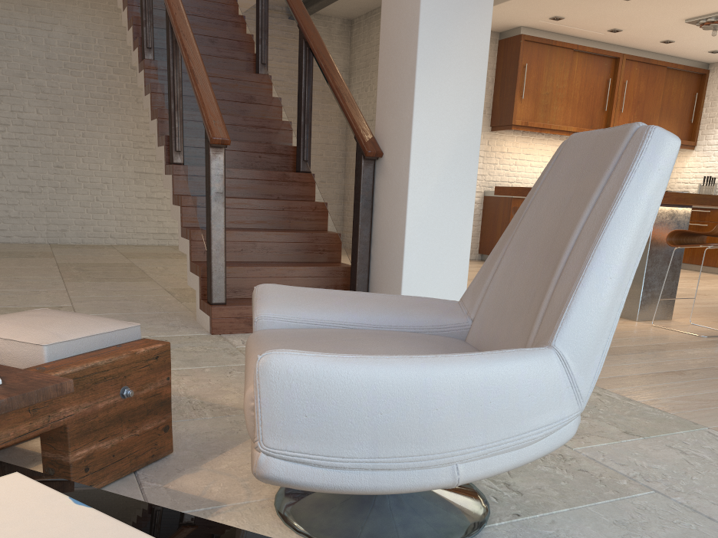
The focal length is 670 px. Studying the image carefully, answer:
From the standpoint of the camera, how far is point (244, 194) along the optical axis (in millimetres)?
4765

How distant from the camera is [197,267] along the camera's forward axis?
401 centimetres

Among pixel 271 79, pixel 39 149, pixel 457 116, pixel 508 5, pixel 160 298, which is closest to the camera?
pixel 457 116

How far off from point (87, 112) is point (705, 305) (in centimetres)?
712

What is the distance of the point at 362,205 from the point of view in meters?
4.11

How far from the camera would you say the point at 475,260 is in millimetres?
9123

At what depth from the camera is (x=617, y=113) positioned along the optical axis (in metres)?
9.37

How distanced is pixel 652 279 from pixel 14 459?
14.4 feet

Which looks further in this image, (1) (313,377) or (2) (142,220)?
(2) (142,220)

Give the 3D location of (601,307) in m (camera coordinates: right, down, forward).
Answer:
(0.53, 0.08, 1.46)

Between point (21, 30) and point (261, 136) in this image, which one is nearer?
point (261, 136)

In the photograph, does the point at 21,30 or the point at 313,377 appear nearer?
the point at 313,377

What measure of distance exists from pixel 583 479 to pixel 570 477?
0.04 meters

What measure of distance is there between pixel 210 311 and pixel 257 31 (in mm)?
2956

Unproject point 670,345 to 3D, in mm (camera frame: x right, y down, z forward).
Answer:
(1930, 468, 4104)

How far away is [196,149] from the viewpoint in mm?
4117

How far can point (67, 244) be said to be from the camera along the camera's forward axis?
8.39 metres

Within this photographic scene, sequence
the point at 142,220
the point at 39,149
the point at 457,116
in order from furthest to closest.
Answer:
1. the point at 142,220
2. the point at 39,149
3. the point at 457,116

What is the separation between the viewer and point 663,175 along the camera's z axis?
4.98ft

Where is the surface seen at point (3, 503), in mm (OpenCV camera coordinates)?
(-463, 303, 838)

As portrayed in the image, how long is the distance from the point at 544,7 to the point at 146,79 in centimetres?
449

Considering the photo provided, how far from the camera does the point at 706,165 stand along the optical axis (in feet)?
32.6

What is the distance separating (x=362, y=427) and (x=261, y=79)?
496cm
